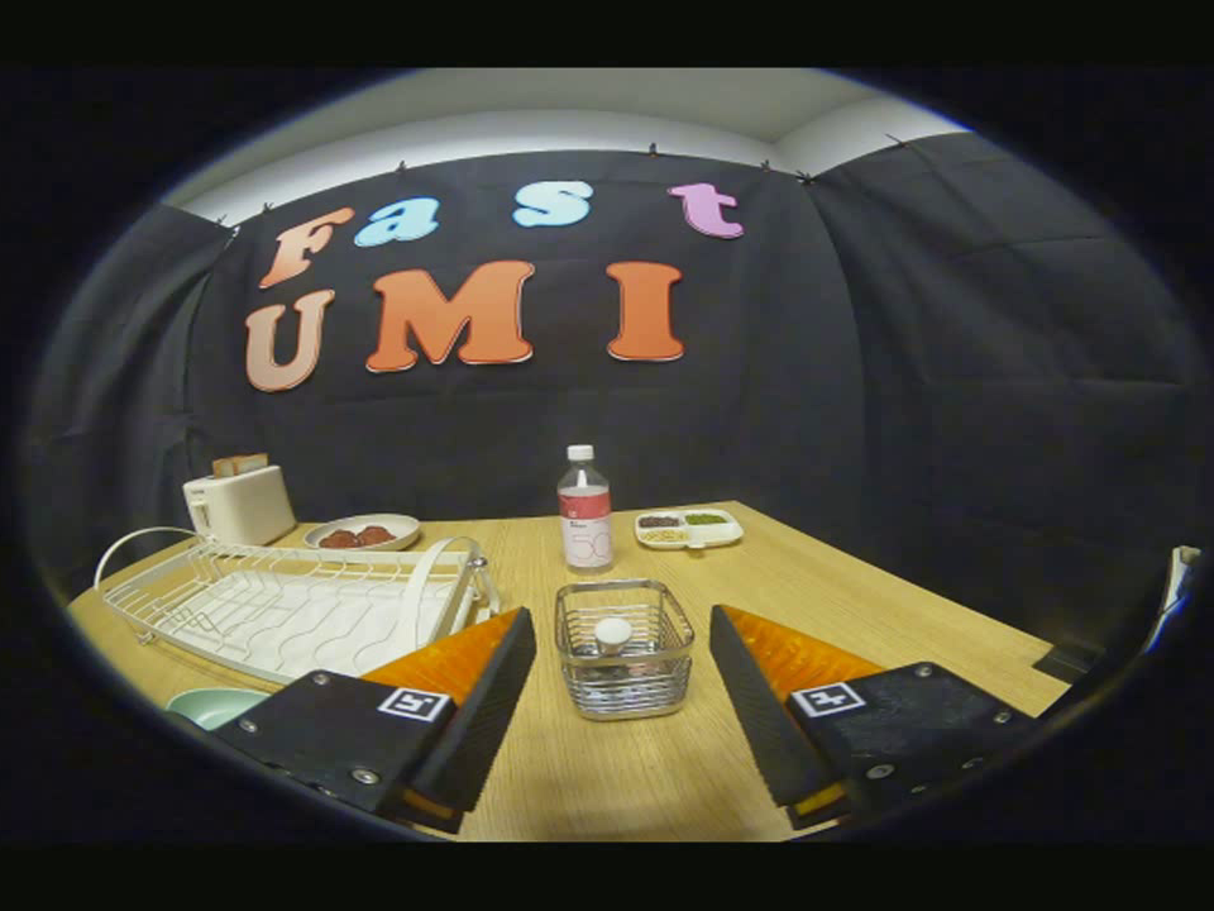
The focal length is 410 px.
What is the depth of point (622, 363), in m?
0.768
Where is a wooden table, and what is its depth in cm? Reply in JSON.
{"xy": [674, 772], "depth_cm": 17.3}
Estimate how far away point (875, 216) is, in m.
0.653
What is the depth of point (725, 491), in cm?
82.9
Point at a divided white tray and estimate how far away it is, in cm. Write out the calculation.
Pixel: (688, 526)
Endpoints: (634, 528), (742, 528)
Size in the image = 742 - 634 = 108 px
True size ≈ 16.5 cm
Depth = focal length × true size / size in the image = 410 × 16.5 / 108 = 62.6 cm
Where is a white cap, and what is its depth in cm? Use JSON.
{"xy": [582, 453], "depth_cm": 46.6}
